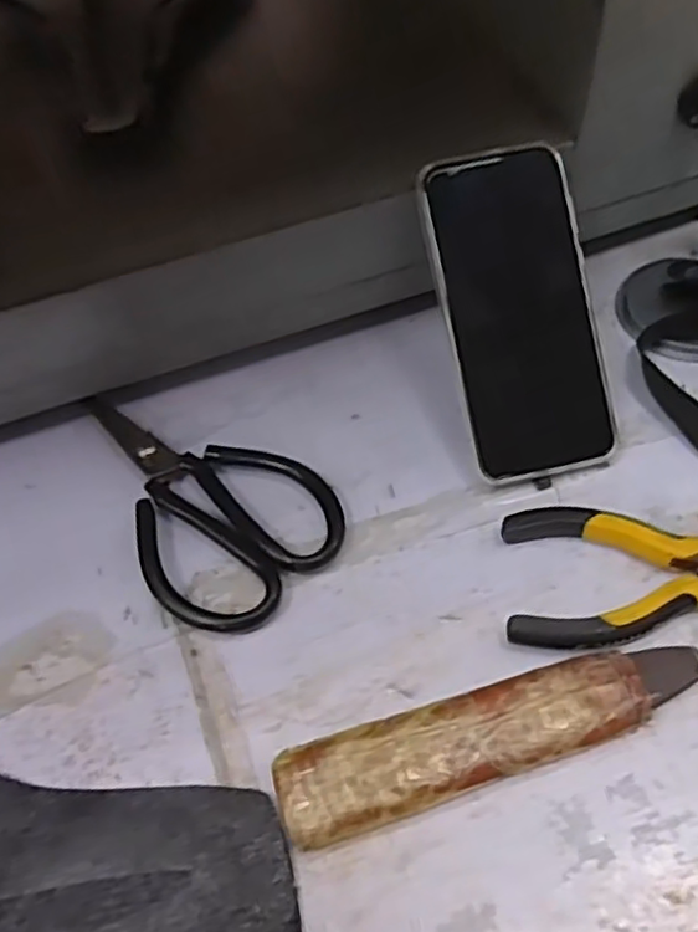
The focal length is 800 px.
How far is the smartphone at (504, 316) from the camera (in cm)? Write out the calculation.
Edge pixels: (482, 152), (549, 479)
Actual span across the line of sight ≈ 17.2 cm
Apparent span = √((549 − 482)² + (479 − 152)²) = 334 px
Distance = focal length × actual span ÷ apparent span = 800 × 17.2 ÷ 334 = 41.2 cm
